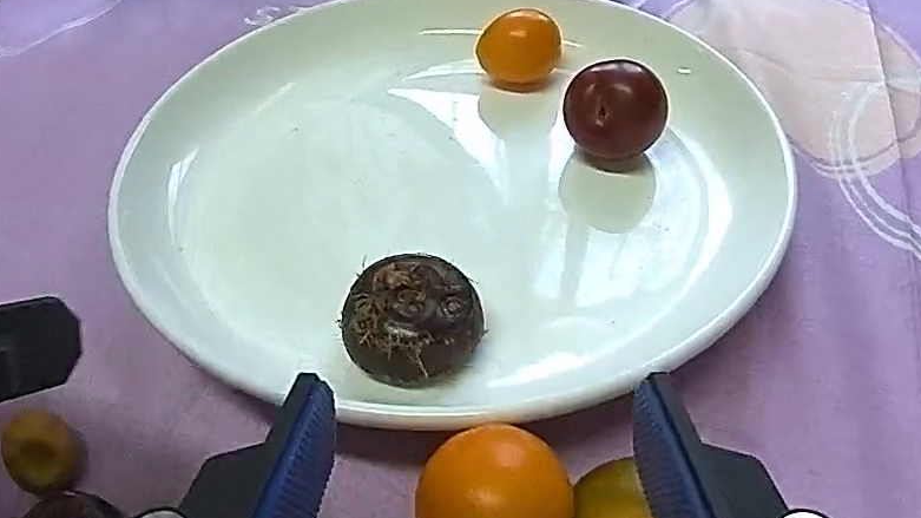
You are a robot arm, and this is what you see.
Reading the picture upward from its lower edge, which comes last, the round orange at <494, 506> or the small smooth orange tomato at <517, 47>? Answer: The small smooth orange tomato.
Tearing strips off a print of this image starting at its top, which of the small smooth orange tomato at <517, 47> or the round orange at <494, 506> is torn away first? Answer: The small smooth orange tomato.
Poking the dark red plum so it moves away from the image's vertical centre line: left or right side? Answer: Left.
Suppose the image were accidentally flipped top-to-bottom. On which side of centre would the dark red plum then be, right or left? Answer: Right.
